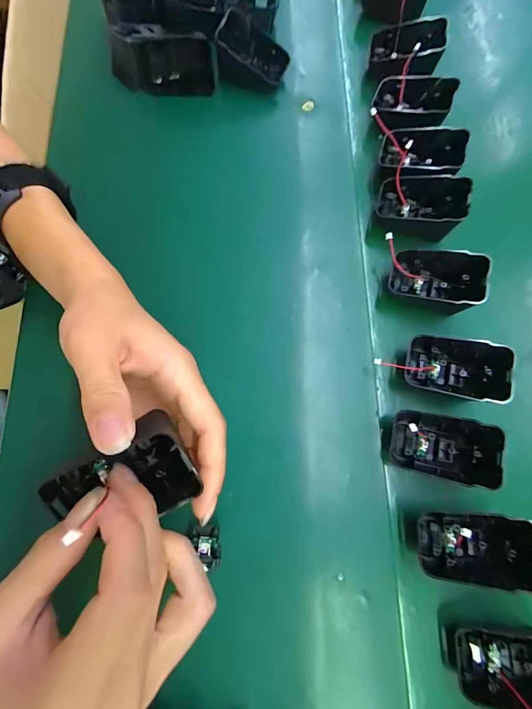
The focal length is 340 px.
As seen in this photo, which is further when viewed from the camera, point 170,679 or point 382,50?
point 382,50

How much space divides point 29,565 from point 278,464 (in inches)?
6.42

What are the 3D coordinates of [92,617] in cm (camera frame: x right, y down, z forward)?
(-6.3, 9.5, 11.5)

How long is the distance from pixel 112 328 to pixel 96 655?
0.133 metres

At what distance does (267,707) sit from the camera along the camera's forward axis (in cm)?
21.4

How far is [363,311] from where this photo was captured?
0.287 m

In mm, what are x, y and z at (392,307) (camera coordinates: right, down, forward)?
(111, -41, 307)

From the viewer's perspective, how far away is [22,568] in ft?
0.442

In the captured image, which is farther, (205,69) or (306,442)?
(205,69)

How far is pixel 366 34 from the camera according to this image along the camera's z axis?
38.0cm

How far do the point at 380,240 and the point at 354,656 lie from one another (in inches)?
12.57

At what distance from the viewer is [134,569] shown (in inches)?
4.83

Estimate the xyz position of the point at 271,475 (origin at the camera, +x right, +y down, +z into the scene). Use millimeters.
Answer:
(3, 92, 254)

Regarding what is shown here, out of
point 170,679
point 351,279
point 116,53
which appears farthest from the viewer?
point 116,53

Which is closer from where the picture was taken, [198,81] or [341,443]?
[341,443]

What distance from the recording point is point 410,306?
304 millimetres

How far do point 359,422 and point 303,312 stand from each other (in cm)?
9.9

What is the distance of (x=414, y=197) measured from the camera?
31.2cm

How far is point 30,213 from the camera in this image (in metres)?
0.209

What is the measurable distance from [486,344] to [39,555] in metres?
0.299

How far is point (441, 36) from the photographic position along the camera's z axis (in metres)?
0.327

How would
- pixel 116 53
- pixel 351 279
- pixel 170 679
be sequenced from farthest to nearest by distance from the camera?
pixel 116 53 > pixel 351 279 > pixel 170 679
